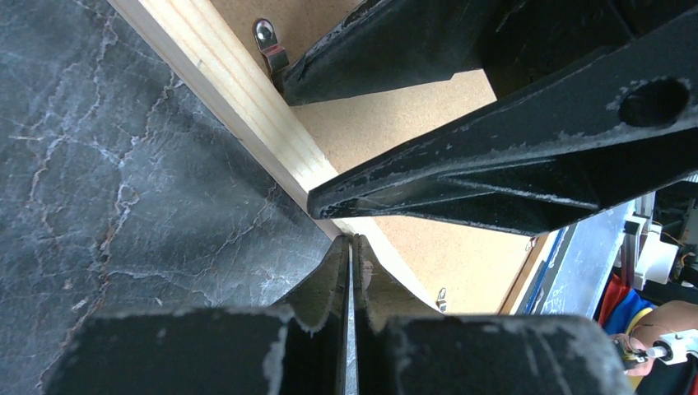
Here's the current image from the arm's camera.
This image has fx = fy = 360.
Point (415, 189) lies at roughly 100 millimeters from the camera.
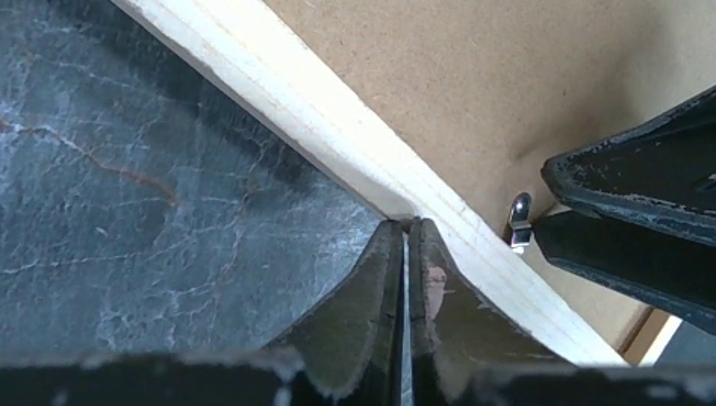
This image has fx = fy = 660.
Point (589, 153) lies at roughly 167 millimeters from the camera.
